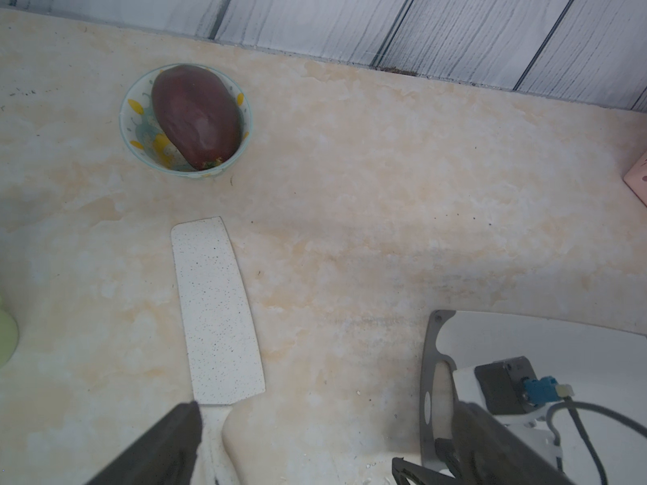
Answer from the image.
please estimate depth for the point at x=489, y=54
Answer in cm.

roughly 39 cm

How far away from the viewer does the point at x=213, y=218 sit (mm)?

roughly 288 mm

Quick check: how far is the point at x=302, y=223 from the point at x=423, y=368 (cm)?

roughly 20 cm

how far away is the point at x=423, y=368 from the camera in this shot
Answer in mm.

roughly 290 mm

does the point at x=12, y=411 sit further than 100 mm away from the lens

yes

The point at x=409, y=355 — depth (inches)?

roughly 11 in

